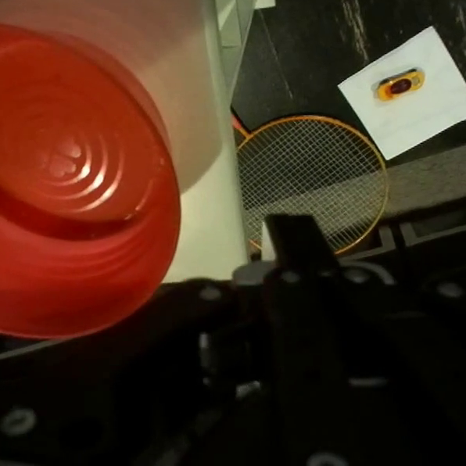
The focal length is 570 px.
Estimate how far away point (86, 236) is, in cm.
24.7
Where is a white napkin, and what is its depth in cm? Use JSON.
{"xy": [408, 119], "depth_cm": 95.9}
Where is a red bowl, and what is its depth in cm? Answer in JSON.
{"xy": [8, 179], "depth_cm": 24.6}
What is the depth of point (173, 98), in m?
0.22
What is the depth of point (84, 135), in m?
0.23
